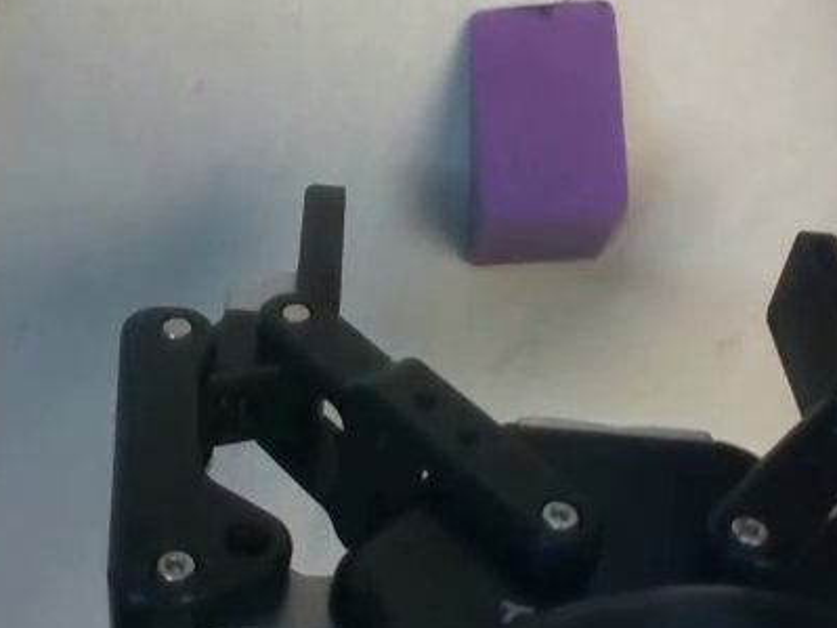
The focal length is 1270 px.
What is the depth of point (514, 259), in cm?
28.3
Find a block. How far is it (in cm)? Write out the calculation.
Position in the image: (544, 133)
Edge pixels: (547, 7), (547, 259)
Size in pixels = 259 − 7 = 252 px
True size ≈ 5.2 cm
Distance = focal length × true size / size in pixels = 1270 × 5.2 / 252 = 26.2 cm
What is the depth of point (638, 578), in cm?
13.5
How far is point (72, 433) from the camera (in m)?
0.31
